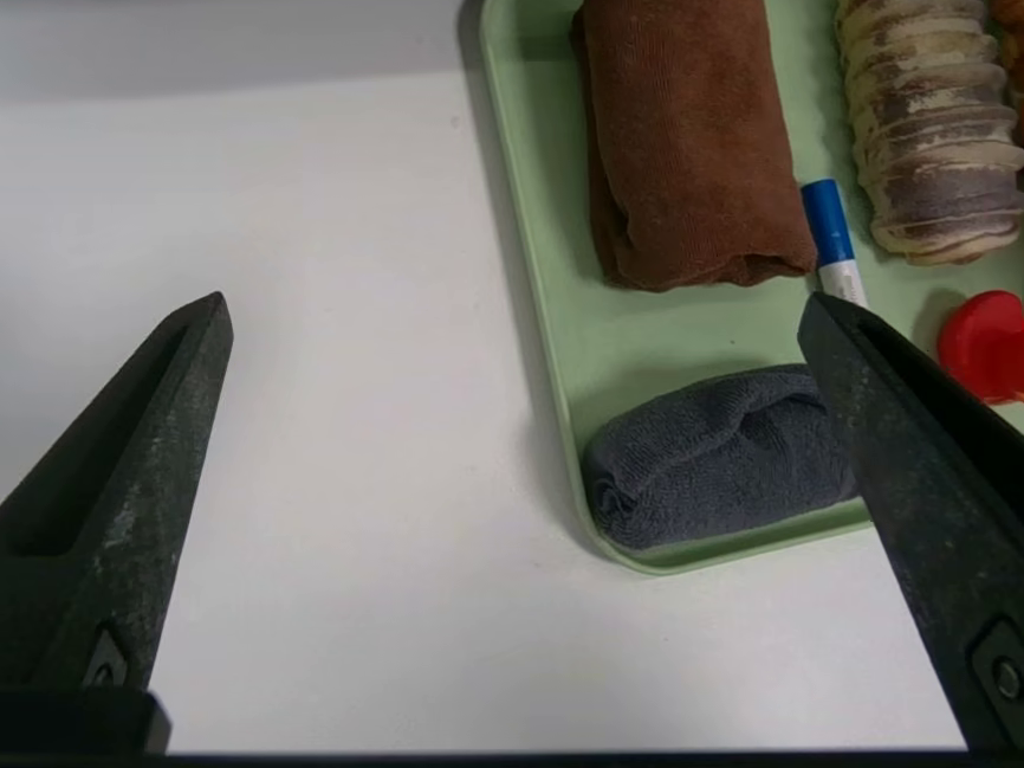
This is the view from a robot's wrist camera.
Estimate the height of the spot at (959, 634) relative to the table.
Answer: Around 22.4 centimeters
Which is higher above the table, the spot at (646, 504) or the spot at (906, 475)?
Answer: The spot at (906, 475)
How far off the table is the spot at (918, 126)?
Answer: Around 3.8 centimeters
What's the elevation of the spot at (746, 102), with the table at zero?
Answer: Around 4.8 centimeters
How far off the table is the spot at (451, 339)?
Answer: Around 0.0 centimeters
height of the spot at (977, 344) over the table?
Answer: Around 1.9 centimeters
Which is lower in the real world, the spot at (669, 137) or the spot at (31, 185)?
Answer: The spot at (31, 185)
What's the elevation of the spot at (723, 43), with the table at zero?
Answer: Around 5.4 centimeters
